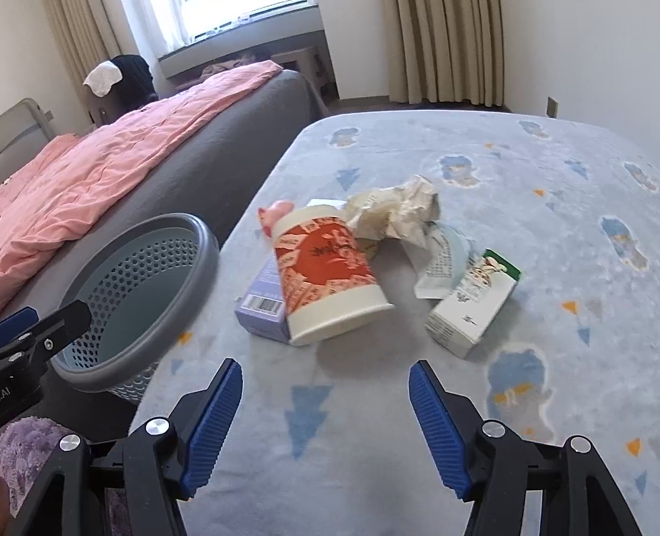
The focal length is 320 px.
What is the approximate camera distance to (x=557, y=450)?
63mm

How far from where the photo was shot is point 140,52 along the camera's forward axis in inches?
69.76

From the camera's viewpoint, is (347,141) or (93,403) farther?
(347,141)

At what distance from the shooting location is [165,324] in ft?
0.855

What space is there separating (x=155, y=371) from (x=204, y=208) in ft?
1.459

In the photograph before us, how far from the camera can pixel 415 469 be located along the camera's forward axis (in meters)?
0.162

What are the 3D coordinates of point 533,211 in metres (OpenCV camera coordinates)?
(0.225, -0.065, 0.300)

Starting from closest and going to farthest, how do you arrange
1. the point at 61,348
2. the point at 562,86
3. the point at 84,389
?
the point at 61,348 < the point at 84,389 < the point at 562,86

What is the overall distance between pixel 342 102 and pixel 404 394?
2152mm

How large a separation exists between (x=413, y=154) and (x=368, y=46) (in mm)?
1699

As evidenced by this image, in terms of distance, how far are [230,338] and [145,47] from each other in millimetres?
2803

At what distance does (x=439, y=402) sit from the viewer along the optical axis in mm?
86

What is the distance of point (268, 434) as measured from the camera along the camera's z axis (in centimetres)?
19.4

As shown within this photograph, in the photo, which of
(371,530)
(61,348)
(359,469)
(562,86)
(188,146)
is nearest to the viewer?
(61,348)

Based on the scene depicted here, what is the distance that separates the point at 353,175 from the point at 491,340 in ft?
0.910

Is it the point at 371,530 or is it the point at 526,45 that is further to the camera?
the point at 526,45

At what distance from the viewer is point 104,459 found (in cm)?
5.9

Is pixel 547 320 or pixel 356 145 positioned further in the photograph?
pixel 356 145

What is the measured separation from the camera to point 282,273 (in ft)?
0.676

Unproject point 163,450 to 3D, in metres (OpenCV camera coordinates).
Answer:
(-0.042, 0.045, 0.063)

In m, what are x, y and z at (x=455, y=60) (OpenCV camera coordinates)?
(0.718, -1.197, 1.452)

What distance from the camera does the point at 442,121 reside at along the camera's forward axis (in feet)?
1.650

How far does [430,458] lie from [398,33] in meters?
1.938
